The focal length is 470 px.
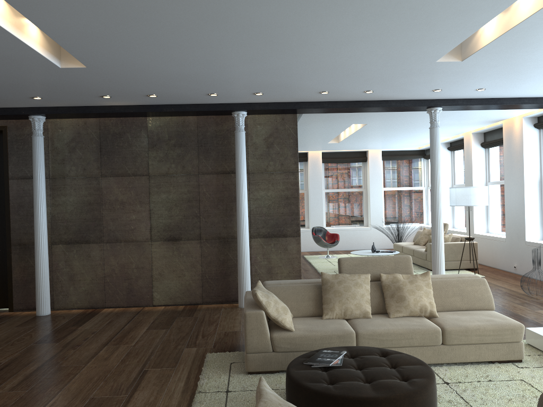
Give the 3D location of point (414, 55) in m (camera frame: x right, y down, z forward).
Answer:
(1.45, -1.49, 4.76)

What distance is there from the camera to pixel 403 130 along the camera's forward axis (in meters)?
10.0

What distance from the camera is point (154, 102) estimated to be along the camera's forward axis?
6.60 metres

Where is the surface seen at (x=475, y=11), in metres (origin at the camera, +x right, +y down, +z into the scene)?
(1.59, -1.49, 3.66)

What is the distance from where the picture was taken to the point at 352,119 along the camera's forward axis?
27.9 feet

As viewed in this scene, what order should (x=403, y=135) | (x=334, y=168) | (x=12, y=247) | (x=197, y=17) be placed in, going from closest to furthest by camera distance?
1. (x=197, y=17)
2. (x=12, y=247)
3. (x=403, y=135)
4. (x=334, y=168)

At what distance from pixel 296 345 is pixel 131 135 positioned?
4426 mm

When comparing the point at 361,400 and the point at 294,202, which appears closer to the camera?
the point at 361,400

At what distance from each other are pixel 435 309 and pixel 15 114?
6081 mm

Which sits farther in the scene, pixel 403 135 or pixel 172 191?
pixel 403 135

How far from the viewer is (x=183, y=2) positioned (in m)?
3.34

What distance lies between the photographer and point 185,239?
7203 millimetres

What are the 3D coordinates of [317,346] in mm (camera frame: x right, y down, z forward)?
(410, 1278, 4205)

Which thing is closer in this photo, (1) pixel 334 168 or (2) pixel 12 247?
(2) pixel 12 247

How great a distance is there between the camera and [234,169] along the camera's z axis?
23.7ft

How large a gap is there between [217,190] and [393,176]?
8.69 meters

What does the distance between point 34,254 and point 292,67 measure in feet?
16.0

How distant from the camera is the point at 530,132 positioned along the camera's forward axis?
8.82 metres

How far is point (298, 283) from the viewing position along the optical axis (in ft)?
16.3

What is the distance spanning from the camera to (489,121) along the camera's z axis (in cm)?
921

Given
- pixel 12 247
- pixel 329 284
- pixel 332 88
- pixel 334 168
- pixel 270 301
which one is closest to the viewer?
pixel 270 301

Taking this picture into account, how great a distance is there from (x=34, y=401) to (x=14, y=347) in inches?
70.3

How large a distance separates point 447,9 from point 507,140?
263 inches
